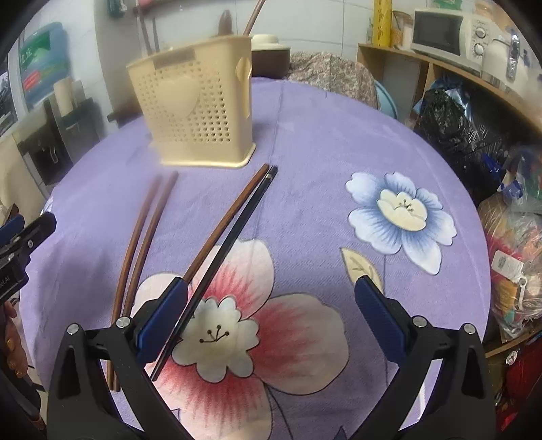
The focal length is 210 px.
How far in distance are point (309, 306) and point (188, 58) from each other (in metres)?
0.240

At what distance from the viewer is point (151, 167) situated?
0.849ft

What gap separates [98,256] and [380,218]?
0.968 feet

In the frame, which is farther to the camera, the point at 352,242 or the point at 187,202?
the point at 187,202

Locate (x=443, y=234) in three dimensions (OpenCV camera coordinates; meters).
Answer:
(0.185, 0.017, 0.166)

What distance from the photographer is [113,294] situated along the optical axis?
137mm

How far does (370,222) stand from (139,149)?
1.218 ft

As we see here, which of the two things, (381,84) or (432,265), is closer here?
(432,265)

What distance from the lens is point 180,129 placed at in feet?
0.703

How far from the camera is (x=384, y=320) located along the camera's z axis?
7.3 centimetres

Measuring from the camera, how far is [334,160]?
0.250 m

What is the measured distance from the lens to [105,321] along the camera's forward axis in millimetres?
120

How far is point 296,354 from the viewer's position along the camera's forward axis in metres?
0.114

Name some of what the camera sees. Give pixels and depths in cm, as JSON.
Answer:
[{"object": "black chopstick", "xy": [237, 230], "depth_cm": 18.1}]

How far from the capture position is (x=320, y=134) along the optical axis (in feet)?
0.969

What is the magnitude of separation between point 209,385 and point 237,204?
0.159m

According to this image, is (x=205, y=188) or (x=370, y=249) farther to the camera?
(x=205, y=188)

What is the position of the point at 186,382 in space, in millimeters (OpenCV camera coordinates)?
(-56, 110, 98)
